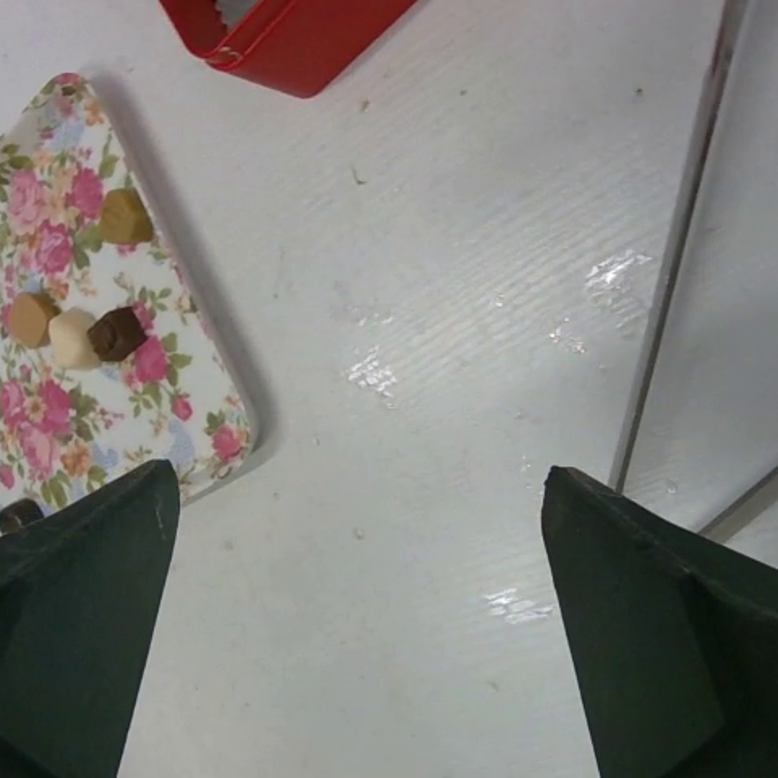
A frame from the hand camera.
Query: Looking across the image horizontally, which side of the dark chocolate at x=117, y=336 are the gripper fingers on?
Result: right
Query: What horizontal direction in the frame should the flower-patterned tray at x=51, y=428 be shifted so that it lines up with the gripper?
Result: right
